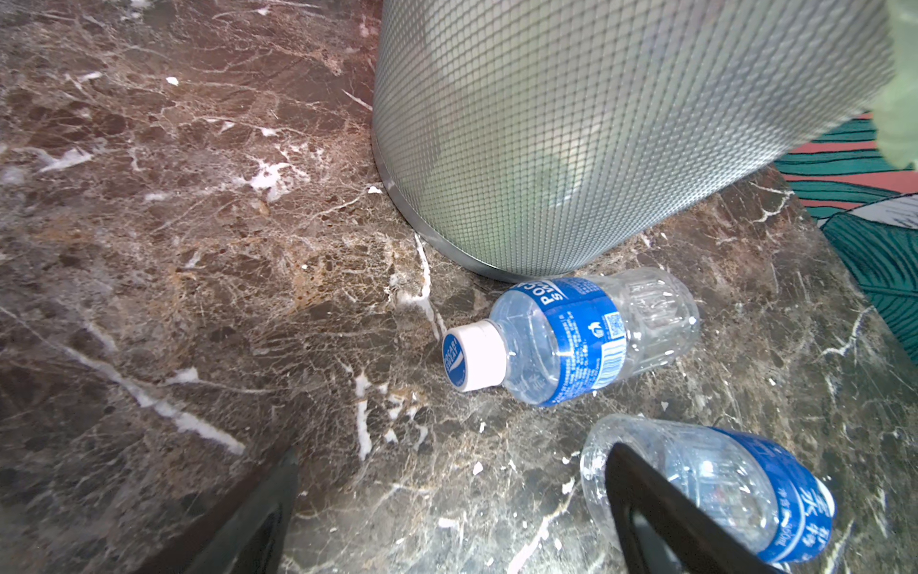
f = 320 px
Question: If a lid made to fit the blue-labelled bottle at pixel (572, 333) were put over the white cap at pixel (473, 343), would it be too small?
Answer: no

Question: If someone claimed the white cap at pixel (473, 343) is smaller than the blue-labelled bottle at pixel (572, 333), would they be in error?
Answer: no

